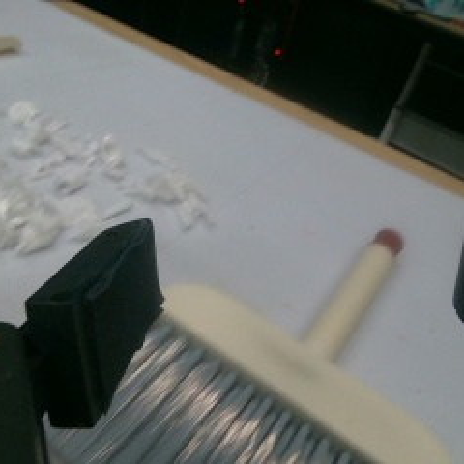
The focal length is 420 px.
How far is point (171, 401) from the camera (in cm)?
17.2
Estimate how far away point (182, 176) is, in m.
0.329
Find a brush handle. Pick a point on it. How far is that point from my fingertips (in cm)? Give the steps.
Where the fingertips would meet: pixel (306, 264), depth: about 11.2 cm
Brush handle: pixel (335, 323), depth: about 23.7 cm
Ahead = object depth - fingertip depth = 23.7 - 11.2 = 12.5 cm
Right of the fingertips: about 2.6 cm
Down from the fingertips: about 4.3 cm
Distance = sqrt(ahead^2 + right^2 + down^2) = sqrt(12.5^2 + 2.6^2 + 4.3^2) = 13.5 cm
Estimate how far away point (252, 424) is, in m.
0.172
